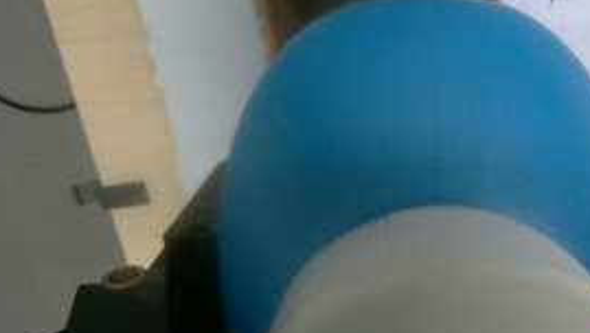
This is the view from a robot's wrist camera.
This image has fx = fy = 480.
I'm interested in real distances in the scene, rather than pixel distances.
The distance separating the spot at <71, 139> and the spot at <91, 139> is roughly 80.0 cm.
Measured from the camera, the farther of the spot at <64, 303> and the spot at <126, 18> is the spot at <64, 303>.
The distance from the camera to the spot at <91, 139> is 43.1 cm.
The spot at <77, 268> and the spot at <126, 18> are 101.8 cm apart.
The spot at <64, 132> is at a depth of 115.4 cm.
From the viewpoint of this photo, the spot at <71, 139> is 115.6 cm away.
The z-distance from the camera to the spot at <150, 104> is 41.0 cm.
